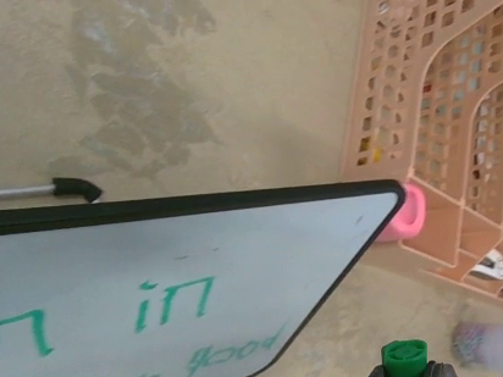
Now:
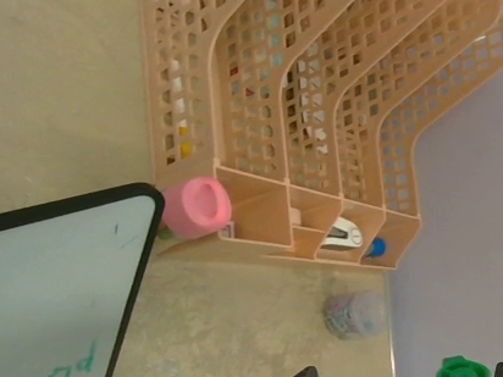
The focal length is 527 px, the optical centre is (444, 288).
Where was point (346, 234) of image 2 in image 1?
[492, 264]
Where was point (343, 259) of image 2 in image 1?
[483, 288]
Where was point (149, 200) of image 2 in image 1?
[395, 198]
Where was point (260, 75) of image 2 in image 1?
[454, 96]
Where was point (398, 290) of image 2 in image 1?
out of view
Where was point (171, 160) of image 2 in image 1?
[362, 162]
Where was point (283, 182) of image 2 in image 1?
[459, 202]
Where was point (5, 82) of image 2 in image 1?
[248, 67]
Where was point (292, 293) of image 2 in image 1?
[429, 311]
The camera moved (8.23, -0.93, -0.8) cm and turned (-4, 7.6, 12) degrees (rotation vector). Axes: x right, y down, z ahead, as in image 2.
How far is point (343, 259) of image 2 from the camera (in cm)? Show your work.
Match in image 1: (483, 288)
Lens distortion: small
Without the rotation = (483, 288) rotated by (4, -7.6, -12) degrees = (409, 251)
Shift in x = 409 − 343 = 66 px
Pixels from centre = 409 − 444 = -35 px
Depth = (focal length × move right − pixels from centre × move ahead) / shift = (527 × 8.23 − (-35) × (-0.8)) / 66 = (4337.21 − 28) / 66 = 4309.21 / 66 = 65.3 cm
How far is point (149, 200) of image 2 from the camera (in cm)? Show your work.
Match in image 1: (395, 198)
Lens distortion: small
Without the rotation = (395, 198) rotated by (4, -7.6, -12) degrees = (300, 177)
Shift in x = 300 − 149 = 151 px
Pixels from centre = 300 − 444 = -144 px
Depth = (focal length × move right − pixels from centre × move ahead) / shift = (527 × 8.23 − (-144) × (-0.8)) / 151 = (4337.21 − 115.2) / 151 = 4222.01 / 151 = 28.0 cm
